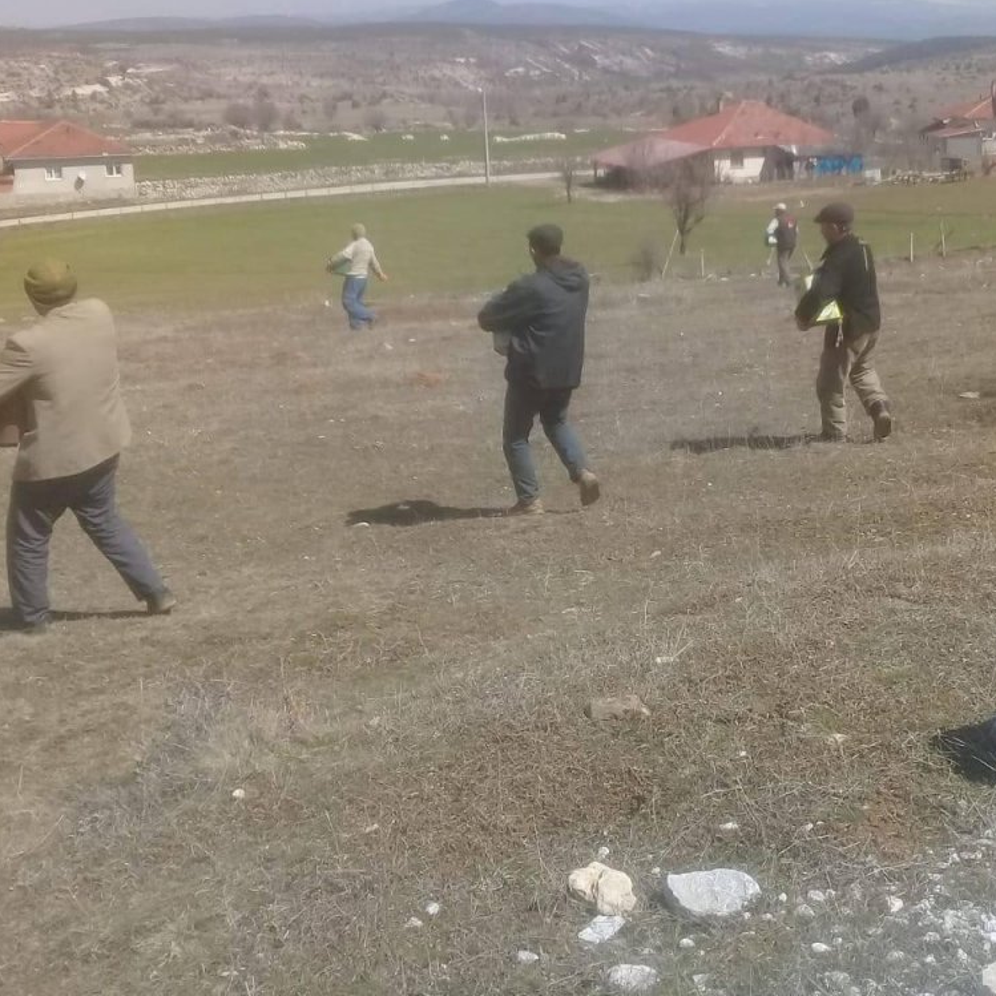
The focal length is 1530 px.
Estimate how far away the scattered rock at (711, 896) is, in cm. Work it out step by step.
Opposite edges: (666, 897), (760, 889)
True size ~ 22.5 cm
Apparent size = sqrt((760 - 666)**2 + (897 - 889)**2) = 94 px
Depth = focal length * true size / apparent size = 1530 * 22.5 / 94 = 366.2 cm
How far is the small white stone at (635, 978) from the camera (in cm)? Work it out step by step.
Opposite edges: (606, 978), (658, 978)
True size ~ 11.5 cm
Apparent size = 658 - 606 = 52 px
Depth = focal length * true size / apparent size = 1530 * 11.5 / 52 = 338.4 cm
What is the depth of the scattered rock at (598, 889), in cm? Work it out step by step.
Opposite edges: (569, 875), (637, 904)
True size ~ 18.1 cm
Apparent size = sqrt((637 - 569)**2 + (904 - 875)**2) = 74 px
Depth = focal length * true size / apparent size = 1530 * 18.1 / 74 = 374.2 cm
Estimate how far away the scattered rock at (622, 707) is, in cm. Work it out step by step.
Opposite edges: (586, 713), (649, 708)
True size ~ 19.7 cm
Apparent size = sqrt((649 - 586)**2 + (713 - 708)**2) = 63 px
Depth = focal length * true size / apparent size = 1530 * 19.7 / 63 = 478.4 cm
